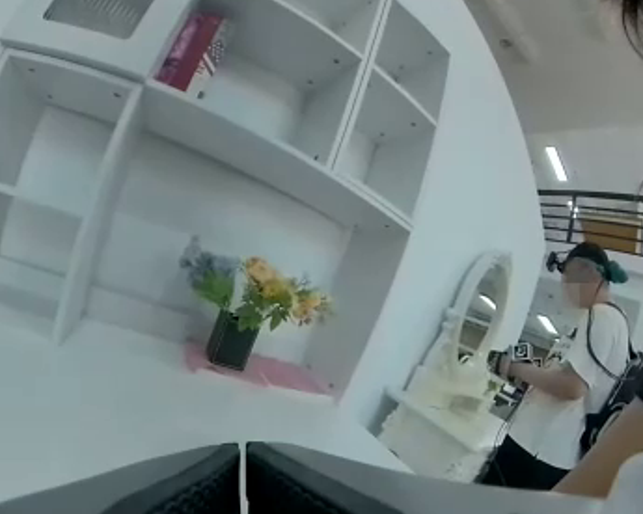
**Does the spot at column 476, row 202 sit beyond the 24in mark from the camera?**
Yes.

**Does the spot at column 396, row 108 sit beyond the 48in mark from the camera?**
No.

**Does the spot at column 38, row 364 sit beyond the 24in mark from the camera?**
No.

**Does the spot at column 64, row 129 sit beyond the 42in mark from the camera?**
No.

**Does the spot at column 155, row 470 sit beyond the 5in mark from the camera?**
No.

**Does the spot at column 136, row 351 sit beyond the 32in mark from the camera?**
No.

